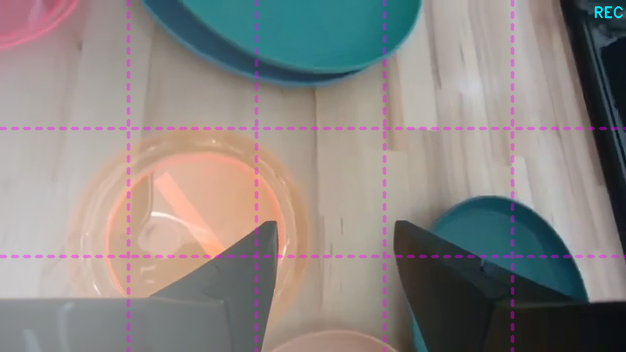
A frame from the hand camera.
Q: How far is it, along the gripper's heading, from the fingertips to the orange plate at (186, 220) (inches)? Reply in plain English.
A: Approx. 4.3 in.
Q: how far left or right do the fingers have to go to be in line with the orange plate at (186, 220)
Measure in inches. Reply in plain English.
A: 4.0 in to the left, more or less.
